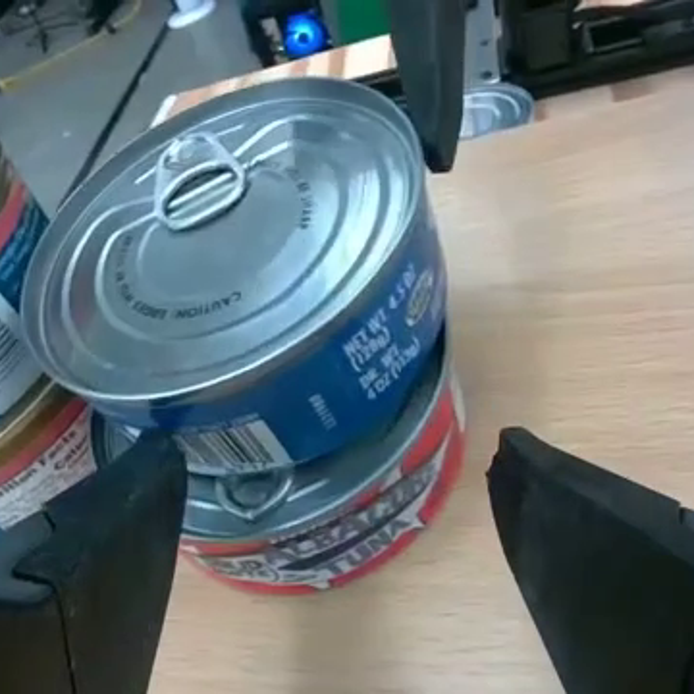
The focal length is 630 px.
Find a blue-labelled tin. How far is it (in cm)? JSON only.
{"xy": [236, 292], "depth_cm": 9.6}
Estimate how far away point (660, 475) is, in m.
0.124
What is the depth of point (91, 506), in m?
0.076
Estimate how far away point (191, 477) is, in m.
0.114
